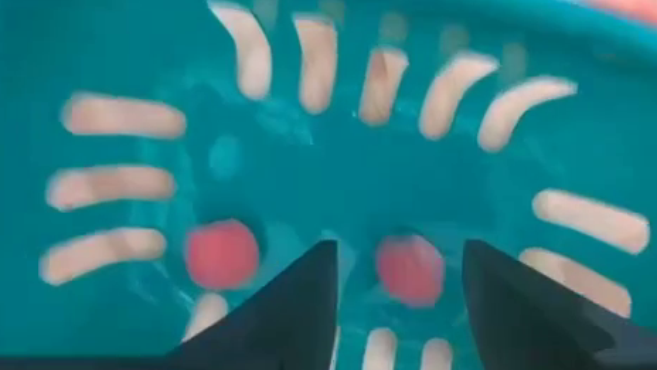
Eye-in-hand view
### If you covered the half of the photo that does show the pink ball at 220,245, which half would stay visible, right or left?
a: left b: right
b

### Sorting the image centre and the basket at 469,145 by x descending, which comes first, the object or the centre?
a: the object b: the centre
a

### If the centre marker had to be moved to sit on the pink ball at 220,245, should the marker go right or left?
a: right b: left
b

